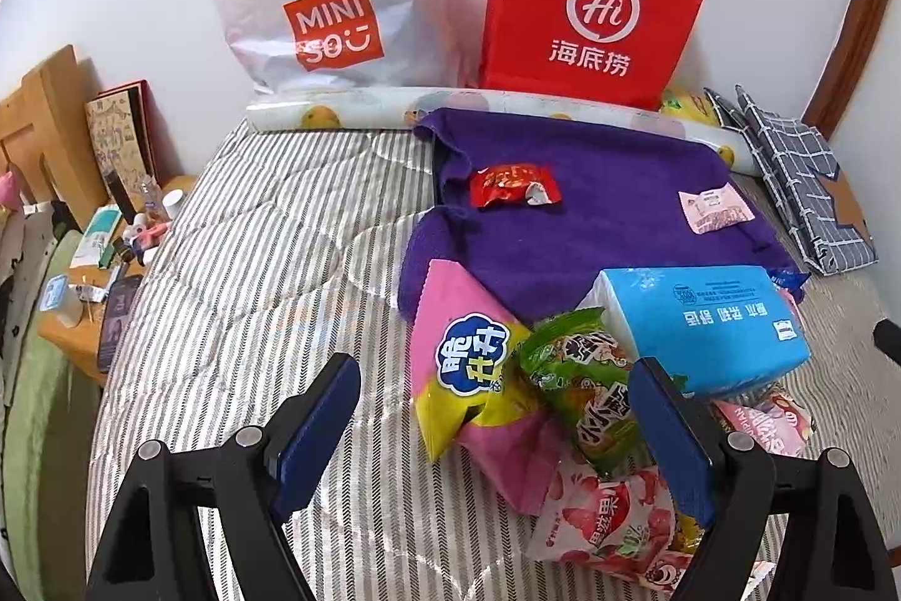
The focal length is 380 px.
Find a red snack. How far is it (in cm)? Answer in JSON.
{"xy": [515, 185], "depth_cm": 29.9}
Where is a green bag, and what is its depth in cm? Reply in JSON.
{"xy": [580, 381], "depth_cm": 16.0}
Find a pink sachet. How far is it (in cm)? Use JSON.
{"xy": [714, 202], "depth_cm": 35.2}
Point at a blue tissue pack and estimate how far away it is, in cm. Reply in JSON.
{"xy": [704, 319], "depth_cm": 19.8}
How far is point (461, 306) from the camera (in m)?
0.183
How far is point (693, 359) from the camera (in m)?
0.181
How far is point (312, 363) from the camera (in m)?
0.205
